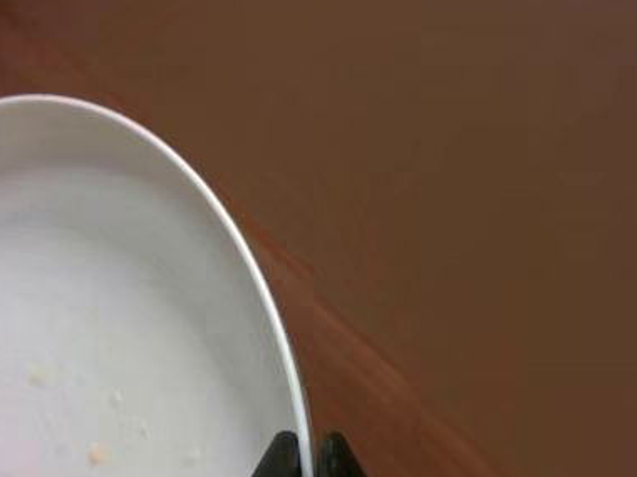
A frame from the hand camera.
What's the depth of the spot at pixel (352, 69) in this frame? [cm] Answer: 40.4 cm
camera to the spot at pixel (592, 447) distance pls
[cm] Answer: 38.8 cm
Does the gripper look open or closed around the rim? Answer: Closed, or nearly closed
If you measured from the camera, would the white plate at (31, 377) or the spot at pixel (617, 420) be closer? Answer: The white plate at (31, 377)
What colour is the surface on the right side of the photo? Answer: Brown
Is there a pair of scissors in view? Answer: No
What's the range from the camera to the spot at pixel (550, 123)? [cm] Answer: 34.3 cm
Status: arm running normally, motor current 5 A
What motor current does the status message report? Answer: 5 A
